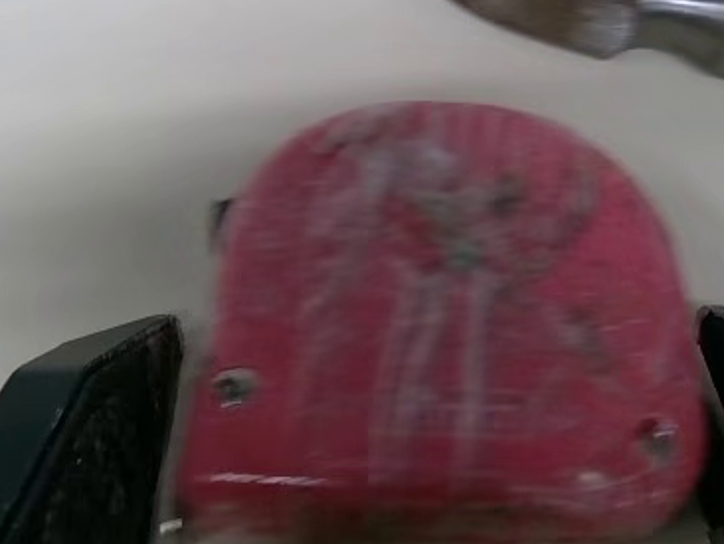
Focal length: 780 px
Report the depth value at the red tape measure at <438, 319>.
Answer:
0.083 meters
